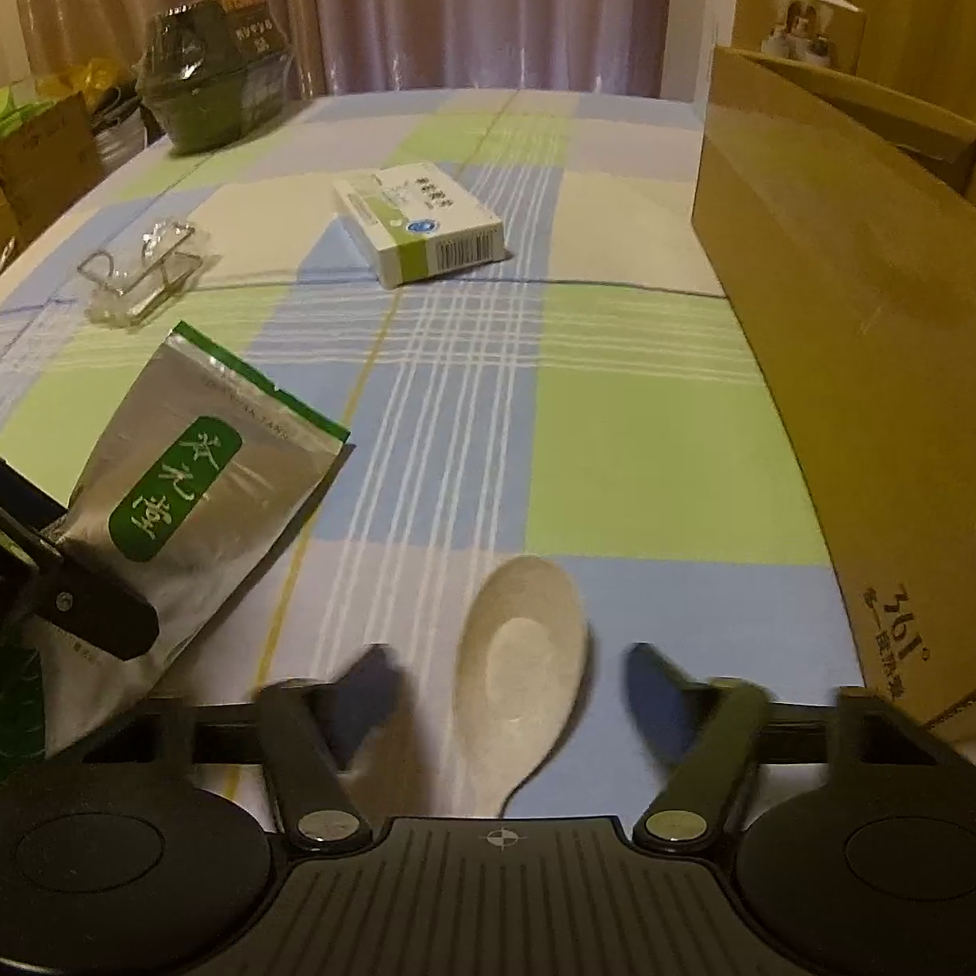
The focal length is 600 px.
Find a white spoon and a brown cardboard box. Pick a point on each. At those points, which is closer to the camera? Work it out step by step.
White spoon: at (523, 642), depth: about 14.2 cm
Brown cardboard box: at (959, 405), depth: about 11.2 cm
Comparison: 11.2 < 14.2
Closer: brown cardboard box
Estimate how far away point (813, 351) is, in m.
0.19
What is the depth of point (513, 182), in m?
0.38
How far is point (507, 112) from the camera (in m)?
0.49
